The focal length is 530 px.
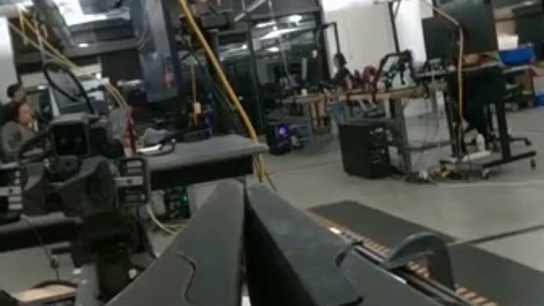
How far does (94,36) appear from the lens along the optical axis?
504.4cm

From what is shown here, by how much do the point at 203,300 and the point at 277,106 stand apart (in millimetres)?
5769

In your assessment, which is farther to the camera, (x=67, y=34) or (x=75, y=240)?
(x=67, y=34)

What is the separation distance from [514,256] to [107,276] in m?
2.868

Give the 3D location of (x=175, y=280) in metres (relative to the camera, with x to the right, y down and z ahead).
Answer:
(-0.012, 0.016, 0.066)

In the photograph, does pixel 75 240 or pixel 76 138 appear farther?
pixel 75 240

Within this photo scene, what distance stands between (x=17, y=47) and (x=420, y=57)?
4147mm

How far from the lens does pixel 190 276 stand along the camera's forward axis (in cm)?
6.7

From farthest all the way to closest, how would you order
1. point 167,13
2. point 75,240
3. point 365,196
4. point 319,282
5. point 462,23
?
point 462,23 → point 365,196 → point 167,13 → point 75,240 → point 319,282

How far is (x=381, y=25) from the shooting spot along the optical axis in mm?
5835

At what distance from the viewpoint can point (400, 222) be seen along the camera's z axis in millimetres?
3956

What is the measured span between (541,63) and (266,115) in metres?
2.841

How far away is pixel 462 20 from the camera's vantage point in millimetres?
5230

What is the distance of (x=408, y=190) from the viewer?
488.6cm

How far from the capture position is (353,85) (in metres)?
5.783

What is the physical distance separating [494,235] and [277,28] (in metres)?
3.179

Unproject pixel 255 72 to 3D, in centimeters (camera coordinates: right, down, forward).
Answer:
(-19.9, -88.3, 569.2)

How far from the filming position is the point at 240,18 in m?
5.574

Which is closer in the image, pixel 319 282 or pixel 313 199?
pixel 319 282

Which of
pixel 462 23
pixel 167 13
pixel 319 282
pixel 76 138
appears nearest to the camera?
pixel 319 282

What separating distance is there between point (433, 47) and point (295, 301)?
541.6 cm

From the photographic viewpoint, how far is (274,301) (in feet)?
0.269

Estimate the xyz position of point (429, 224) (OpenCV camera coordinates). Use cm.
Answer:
(106.1, 47.9, 383.0)
